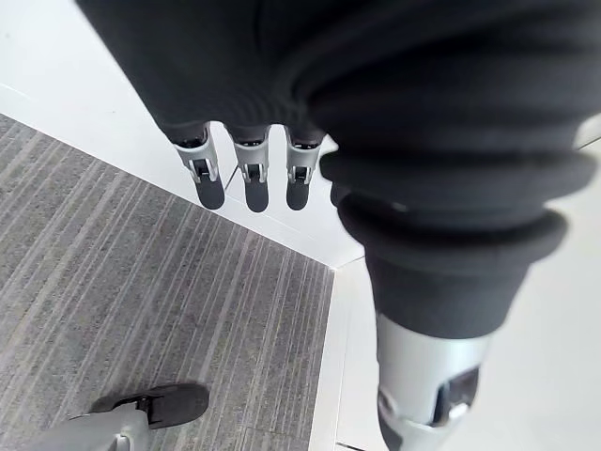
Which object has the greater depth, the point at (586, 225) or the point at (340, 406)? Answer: point at (340, 406)
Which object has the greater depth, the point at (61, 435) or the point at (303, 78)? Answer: point at (61, 435)
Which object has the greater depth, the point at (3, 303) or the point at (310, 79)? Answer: point at (3, 303)
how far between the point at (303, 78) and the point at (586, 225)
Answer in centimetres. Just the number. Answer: 47.1
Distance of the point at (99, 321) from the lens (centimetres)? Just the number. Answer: 53.9
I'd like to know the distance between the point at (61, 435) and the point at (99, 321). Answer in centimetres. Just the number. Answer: 20.1
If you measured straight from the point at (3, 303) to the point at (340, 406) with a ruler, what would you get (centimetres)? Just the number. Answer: 65.1
